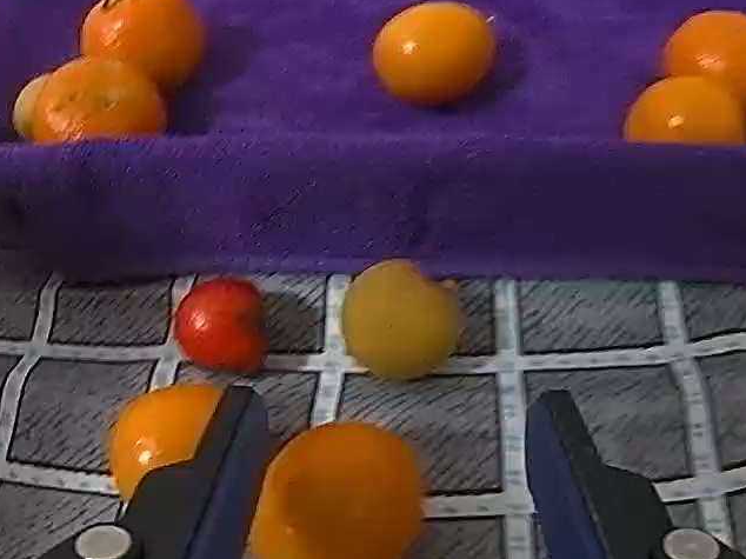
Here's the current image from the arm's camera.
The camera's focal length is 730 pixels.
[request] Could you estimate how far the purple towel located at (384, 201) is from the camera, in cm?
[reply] 17.4 centimeters
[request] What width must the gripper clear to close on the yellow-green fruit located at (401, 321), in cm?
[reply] 2.8 centimeters
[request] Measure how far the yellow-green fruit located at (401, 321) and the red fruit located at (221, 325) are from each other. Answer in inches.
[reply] 1.6 inches
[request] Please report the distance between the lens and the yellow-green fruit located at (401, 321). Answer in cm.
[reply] 15.9 centimeters
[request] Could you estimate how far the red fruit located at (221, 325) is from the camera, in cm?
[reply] 16.3 centimeters
